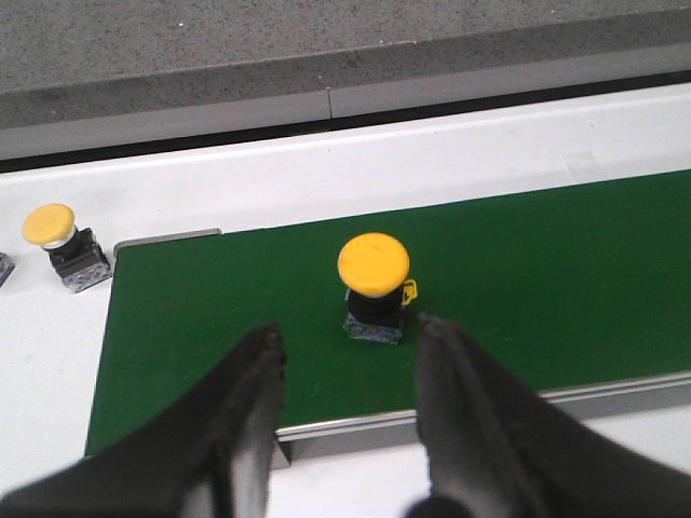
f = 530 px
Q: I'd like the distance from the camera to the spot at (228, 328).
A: 0.346 m
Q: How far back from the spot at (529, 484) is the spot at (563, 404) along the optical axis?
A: 0.301 m
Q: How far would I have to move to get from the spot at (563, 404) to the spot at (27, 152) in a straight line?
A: 0.536 m
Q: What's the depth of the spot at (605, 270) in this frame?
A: 0.351 m
